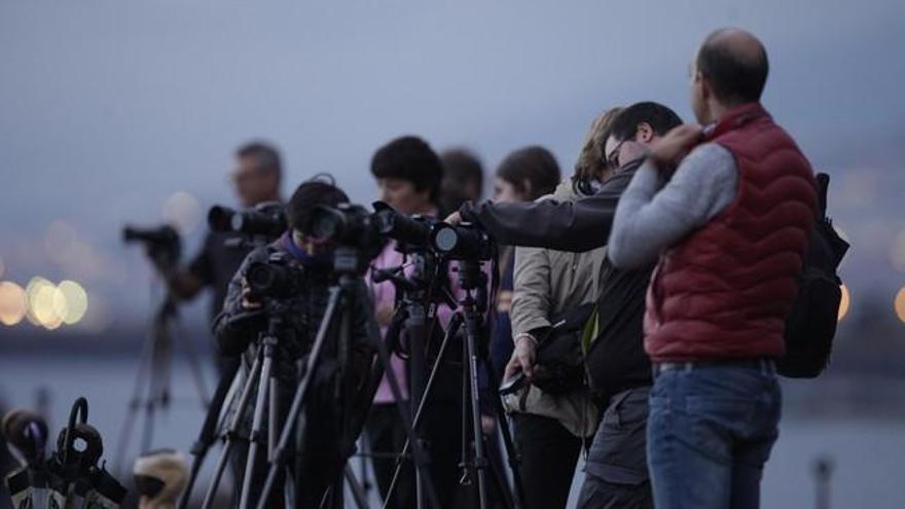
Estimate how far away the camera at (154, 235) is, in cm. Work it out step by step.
Edges: (121, 234), (179, 234)
Real size ~ 25.9 cm
Apparent size = 179 - 121 = 58 px
Focal length ~ 4190 px
Distance from the camera = focal length * real size / apparent size = 4190 * 25.9 / 58 = 1871.1 cm
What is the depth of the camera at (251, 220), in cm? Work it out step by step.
Edges: (208, 219), (286, 219)
Real size ~ 24.6 cm
Apparent size = 286 - 208 = 78 px
Distance from the camera = focal length * real size / apparent size = 4190 * 24.6 / 78 = 1321.5 cm
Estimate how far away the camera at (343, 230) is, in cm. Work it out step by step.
Edges: (312, 215), (385, 239)
Real size ~ 19.3 cm
Apparent size = sqrt((385 - 312)**2 + (239 - 215)**2) = 77 px
Distance from the camera = focal length * real size / apparent size = 4190 * 19.3 / 77 = 1050.2 cm
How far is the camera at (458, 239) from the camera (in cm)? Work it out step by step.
Edges: (430, 240), (495, 245)
Real size ~ 17.4 cm
Apparent size = sqrt((495 - 430)**2 + (245 - 240)**2) = 65 px
Distance from the camera = focal length * real size / apparent size = 4190 * 17.4 / 65 = 1121.6 cm
